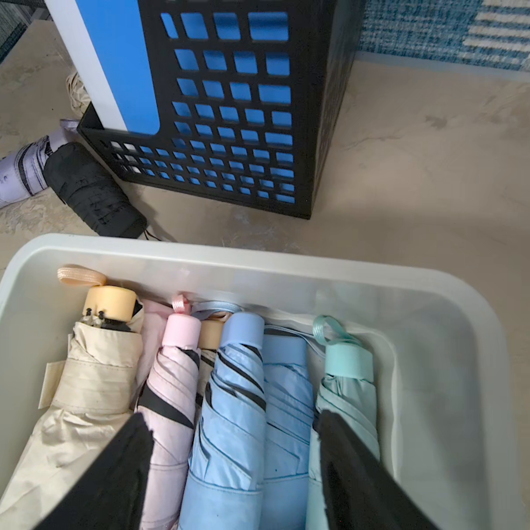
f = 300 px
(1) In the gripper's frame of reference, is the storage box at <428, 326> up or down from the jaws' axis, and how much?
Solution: The up/down offset of the storage box at <428, 326> from the tool axis, in the tool frame, is 0.023 meters down.
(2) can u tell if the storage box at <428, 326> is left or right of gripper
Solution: Right, judging by the image.
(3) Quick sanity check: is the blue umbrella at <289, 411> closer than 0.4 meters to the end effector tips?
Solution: yes
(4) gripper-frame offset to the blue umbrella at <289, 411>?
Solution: Move 0.044 meters to the right, 0.121 meters down and 0.104 meters forward.
